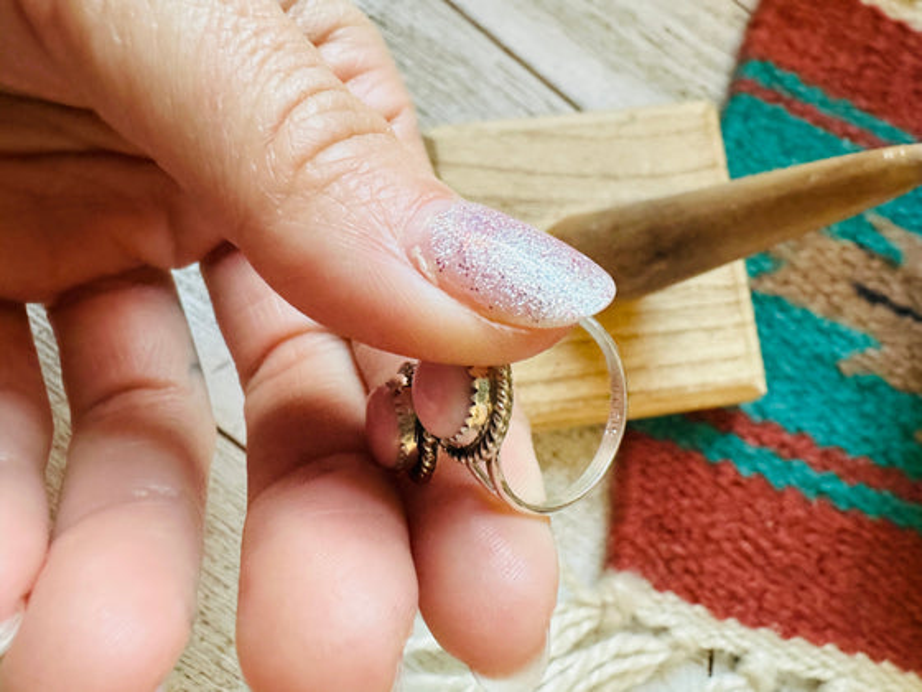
Which is further off, point (499,160) or the ring located at (496,427)? Answer in a sentence. -> That would be point (499,160).
What's the depth of the wooden block located at (654,327) in this frame? Tell me briefly. -> Roughly 20.6 cm.
depth from camera for point (13,313)
Answer in a sentence. -> That's 18.0 cm.
Which is nearer to us in this shot, point (567,183) or point (442,251)? Answer in a sentence. -> Point (442,251) is nearer the lens.
What distance separates the ring located at (496,427) from the wooden block located at (654,327)? Tell me briefly. -> Around 6.7 cm.
